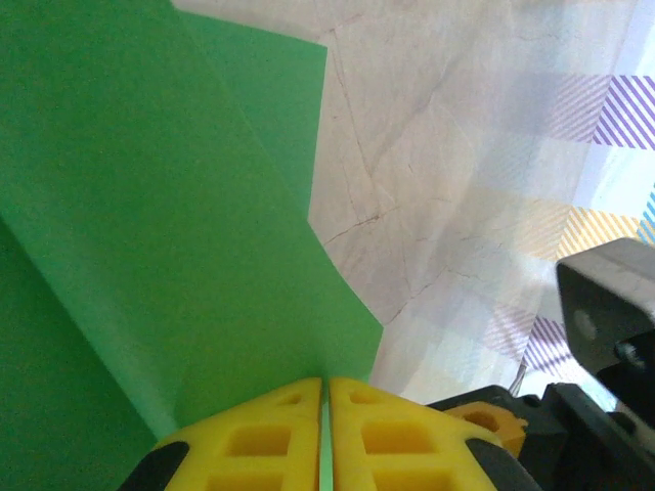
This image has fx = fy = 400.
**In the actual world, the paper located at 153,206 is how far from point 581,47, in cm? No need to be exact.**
Around 35 centimeters.

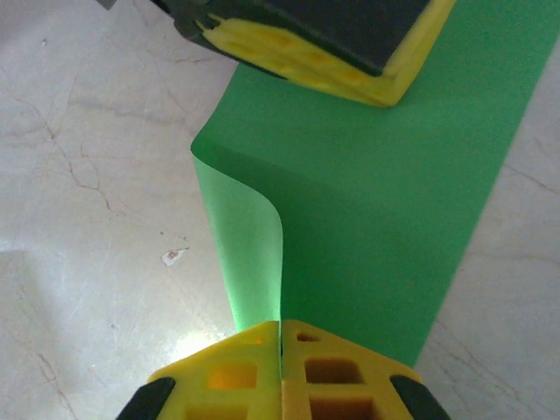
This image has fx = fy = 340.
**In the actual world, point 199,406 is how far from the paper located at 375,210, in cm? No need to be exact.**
Around 7 centimeters.

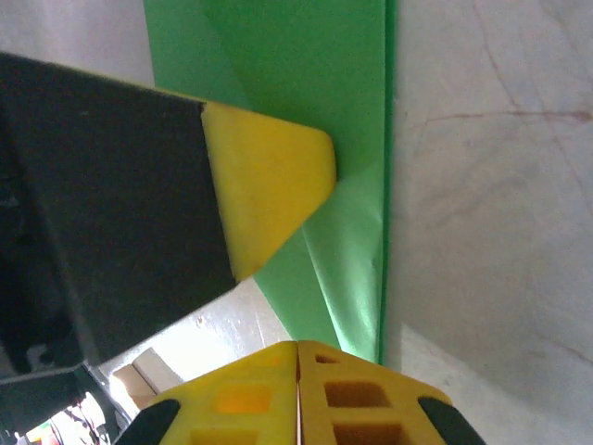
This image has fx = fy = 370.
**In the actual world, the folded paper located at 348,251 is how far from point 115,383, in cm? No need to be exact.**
Around 24 centimeters.

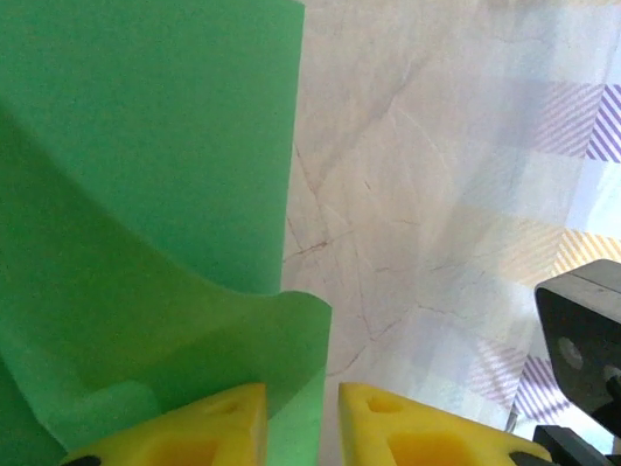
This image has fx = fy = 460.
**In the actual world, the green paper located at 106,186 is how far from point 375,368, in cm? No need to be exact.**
Around 13 centimeters.

